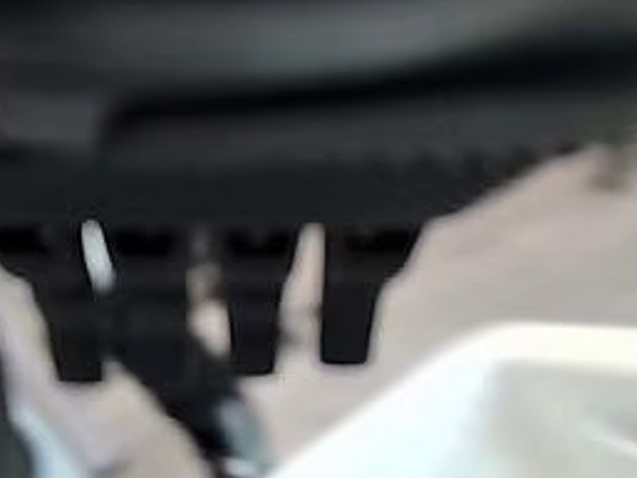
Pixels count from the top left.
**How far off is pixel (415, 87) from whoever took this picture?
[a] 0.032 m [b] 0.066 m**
b

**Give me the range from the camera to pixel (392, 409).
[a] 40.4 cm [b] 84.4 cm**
a

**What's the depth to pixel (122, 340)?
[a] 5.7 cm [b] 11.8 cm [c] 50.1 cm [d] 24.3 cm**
b

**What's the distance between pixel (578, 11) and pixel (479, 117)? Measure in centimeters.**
1.1 cm.

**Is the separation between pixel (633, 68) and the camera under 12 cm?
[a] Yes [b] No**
a

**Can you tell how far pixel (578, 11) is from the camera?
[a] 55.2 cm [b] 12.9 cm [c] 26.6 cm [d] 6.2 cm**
d

